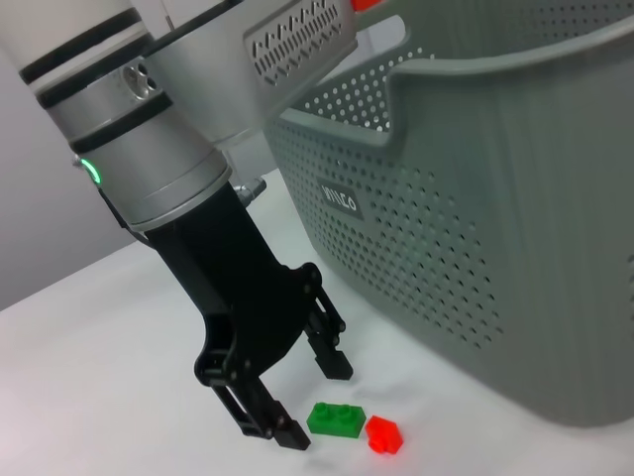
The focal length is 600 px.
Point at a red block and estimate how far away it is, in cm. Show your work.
Pixel: (385, 434)
Opposite edges: (367, 435), (401, 435)
Apparent span = 401 − 367 = 34 px
Real span ≈ 1.9 cm
Depth = focal length × real span / apparent span = 600 × 1.9 / 34 = 33.5 cm
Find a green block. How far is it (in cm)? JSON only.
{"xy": [336, 419], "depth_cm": 35.1}
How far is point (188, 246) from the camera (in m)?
0.260
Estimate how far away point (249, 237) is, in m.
0.282
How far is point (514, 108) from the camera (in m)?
0.209
